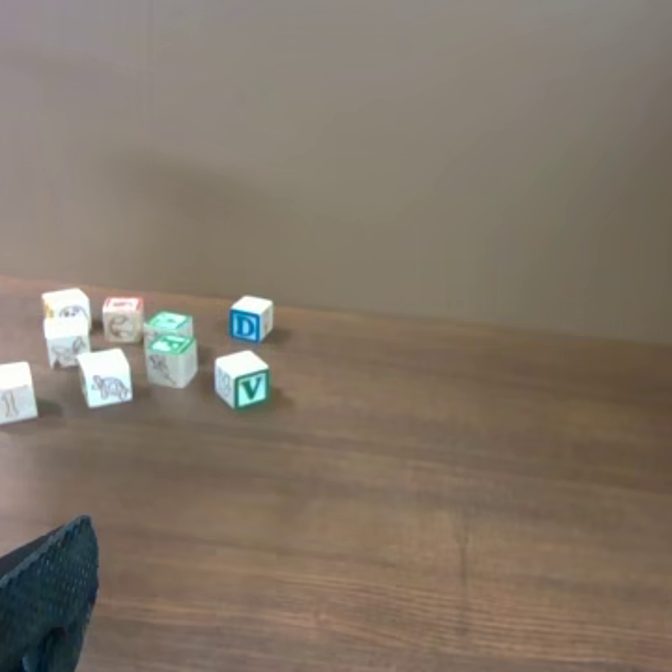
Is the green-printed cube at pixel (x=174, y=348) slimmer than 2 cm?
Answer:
no
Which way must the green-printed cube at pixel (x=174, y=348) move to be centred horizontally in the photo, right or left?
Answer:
right
